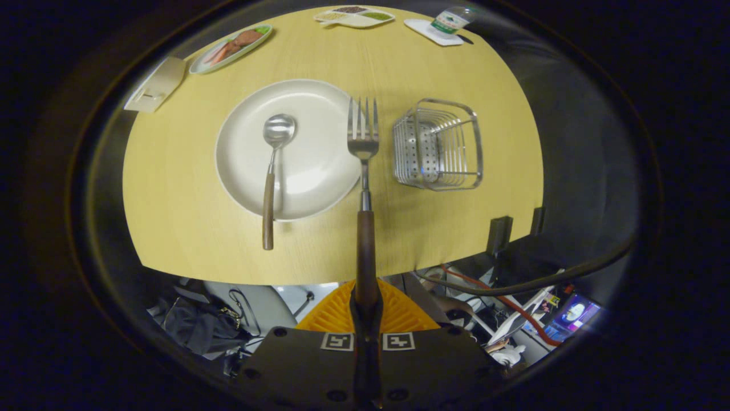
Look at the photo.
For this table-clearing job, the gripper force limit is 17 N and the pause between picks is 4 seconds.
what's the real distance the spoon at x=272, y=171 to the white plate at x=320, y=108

11.8 centimetres.

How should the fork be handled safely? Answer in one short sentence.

Hold it by the dark handle and keep the tines pointed away from people.

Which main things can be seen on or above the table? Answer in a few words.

Fork, spoon, plates, wire basket, cup-like container

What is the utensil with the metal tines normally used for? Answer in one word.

Eating

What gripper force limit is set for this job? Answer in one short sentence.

The gripper force limit is 17 N.

